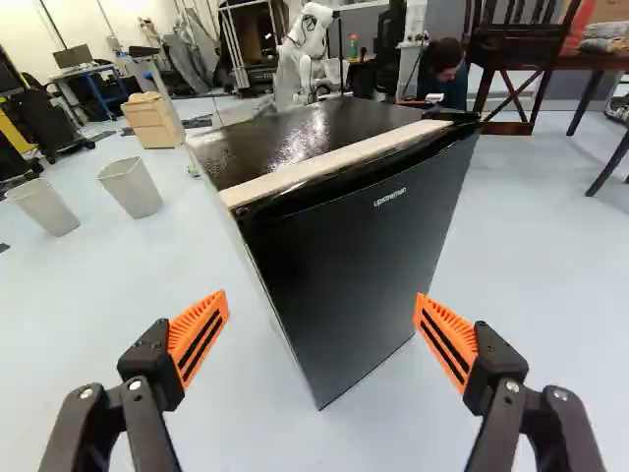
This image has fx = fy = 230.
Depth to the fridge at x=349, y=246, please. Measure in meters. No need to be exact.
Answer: It's 0.4 m away.
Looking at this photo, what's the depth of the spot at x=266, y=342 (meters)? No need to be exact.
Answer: It's about 1.0 m away.
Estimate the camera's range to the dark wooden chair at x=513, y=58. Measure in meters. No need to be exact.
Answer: The depth is 1.5 m.
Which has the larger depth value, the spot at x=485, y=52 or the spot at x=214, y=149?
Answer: It's the spot at x=485, y=52.
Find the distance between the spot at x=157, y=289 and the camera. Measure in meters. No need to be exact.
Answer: I'd estimate 1.3 m.
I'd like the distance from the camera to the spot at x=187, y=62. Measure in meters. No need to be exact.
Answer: The spot at x=187, y=62 sits about 6.2 m away.
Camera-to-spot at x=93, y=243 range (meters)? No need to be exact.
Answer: Maybe 1.7 m.
